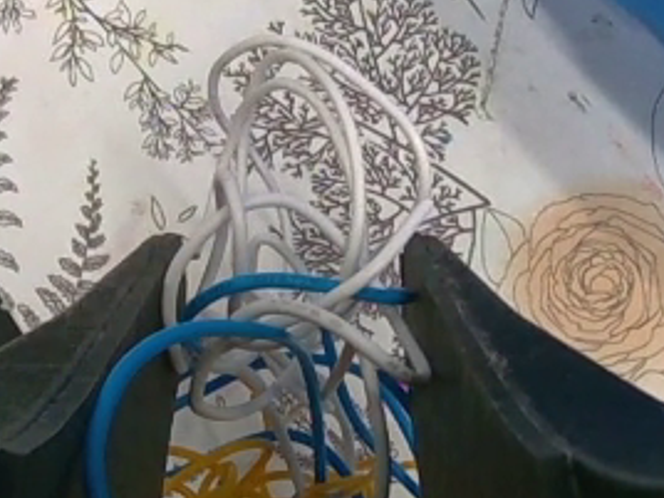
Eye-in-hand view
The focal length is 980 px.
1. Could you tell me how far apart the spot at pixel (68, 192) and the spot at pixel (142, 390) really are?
~11.6 cm
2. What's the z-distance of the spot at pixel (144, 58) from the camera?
Roughly 21.6 cm.
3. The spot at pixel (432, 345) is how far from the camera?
That's 11.7 cm.
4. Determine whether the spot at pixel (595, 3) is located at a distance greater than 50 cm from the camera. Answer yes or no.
no
